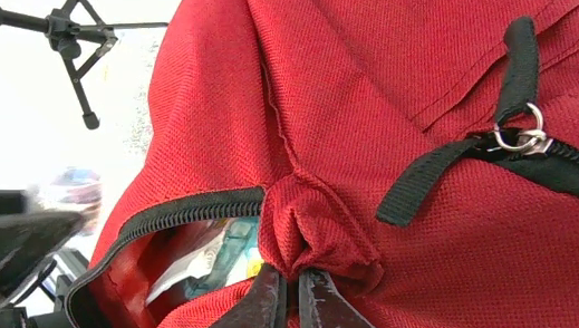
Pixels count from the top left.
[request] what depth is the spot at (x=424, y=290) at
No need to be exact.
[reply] About 14cm.
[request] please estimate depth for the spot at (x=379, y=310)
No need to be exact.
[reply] About 14cm.
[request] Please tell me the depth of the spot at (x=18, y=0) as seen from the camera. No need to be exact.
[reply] About 72cm.
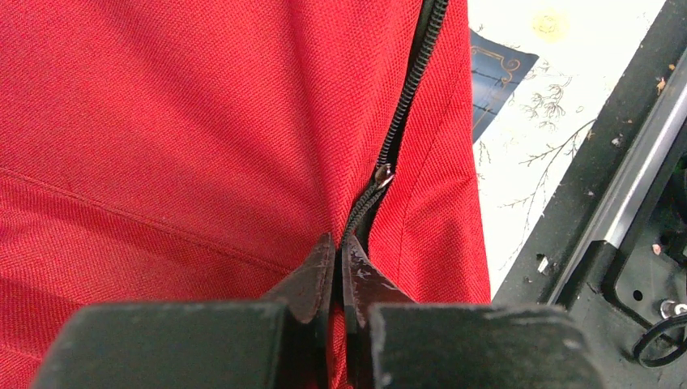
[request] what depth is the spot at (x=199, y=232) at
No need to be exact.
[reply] About 16cm.
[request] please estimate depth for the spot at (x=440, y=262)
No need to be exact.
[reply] About 16cm.
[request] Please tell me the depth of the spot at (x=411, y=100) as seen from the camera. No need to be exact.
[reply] About 13cm.
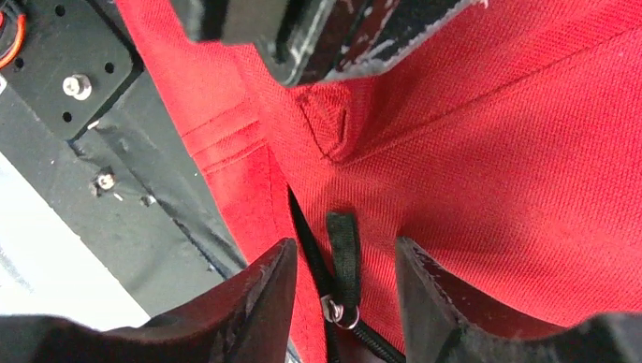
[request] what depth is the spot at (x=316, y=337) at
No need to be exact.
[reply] About 16cm.
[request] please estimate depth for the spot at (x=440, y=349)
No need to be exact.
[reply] About 7cm.
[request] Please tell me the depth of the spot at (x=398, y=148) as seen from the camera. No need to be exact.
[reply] About 13cm.
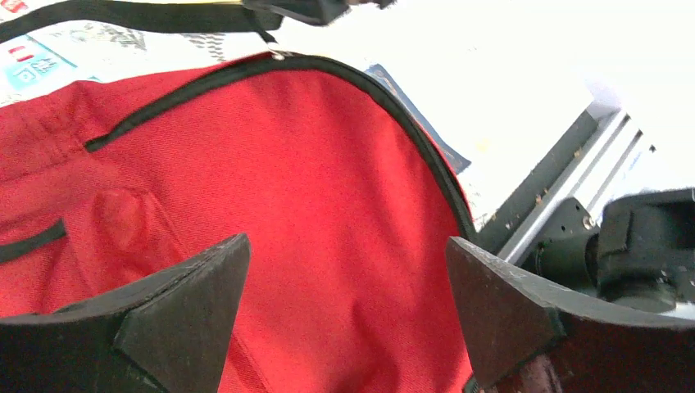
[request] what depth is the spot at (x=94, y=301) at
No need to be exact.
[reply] About 8cm.
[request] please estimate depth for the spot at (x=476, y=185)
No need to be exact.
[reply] About 39cm.
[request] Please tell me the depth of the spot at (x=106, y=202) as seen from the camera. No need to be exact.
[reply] About 21cm.
